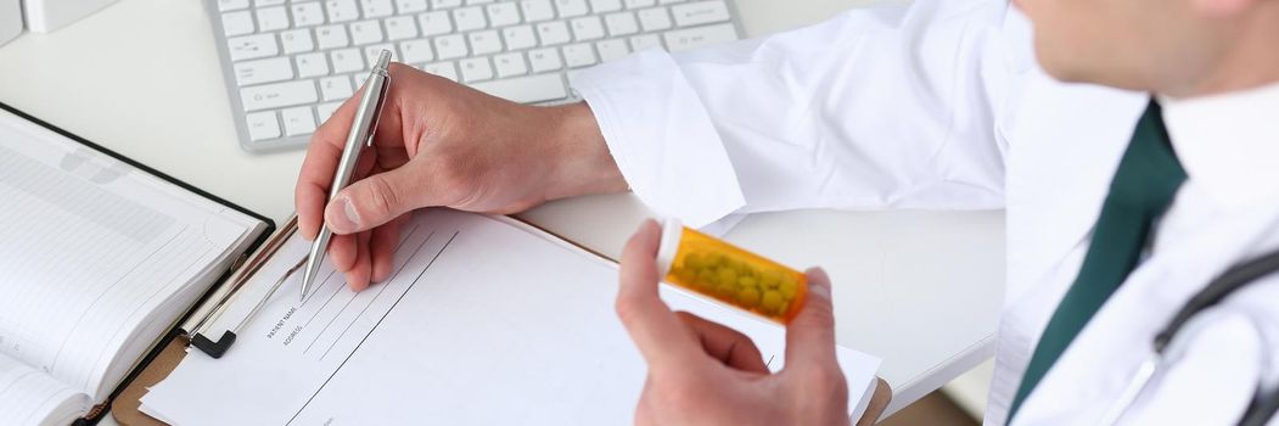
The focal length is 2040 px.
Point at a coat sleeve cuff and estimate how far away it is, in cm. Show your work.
Location: (661, 136)
Edges: (607, 63), (721, 218)
Apparent size = sqrt((721 - 607)^2 + (218 - 63)^2) = 192 px
Real size: about 9.5 cm
Distance from the camera = focal length * real size / apparent size = 2040 * 9.5 / 192 = 100.9 cm
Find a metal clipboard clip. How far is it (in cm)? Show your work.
Location: (229, 296)
Edges: (195, 346), (297, 217)
Apparent size = sqrt((297 - 195)^2 + (346 - 217)^2) = 164 px
Real size: about 7.4 cm
Distance from the camera = focal length * real size / apparent size = 2040 * 7.4 / 164 = 92.0 cm
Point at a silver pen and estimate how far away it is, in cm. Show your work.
Location: (352, 155)
Edges: (301, 298), (387, 52)
Apparent size = sqrt((387 - 301)^2 + (298 - 52)^2) = 261 px
Real size: about 12.1 cm
Distance from the camera = focal length * real size / apparent size = 2040 * 12.1 / 261 = 94.6 cm
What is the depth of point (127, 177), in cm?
96.7
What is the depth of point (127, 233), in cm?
93.8
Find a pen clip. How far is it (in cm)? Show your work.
Location: (380, 93)
Edges: (370, 146), (386, 50)
Apparent size = sqrt((386 - 370)^2 + (146 - 50)^2) = 97 px
Real size: about 4.5 cm
Distance from the camera = focal length * real size / apparent size = 2040 * 4.5 / 97 = 94.6 cm
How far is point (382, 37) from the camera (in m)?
1.05
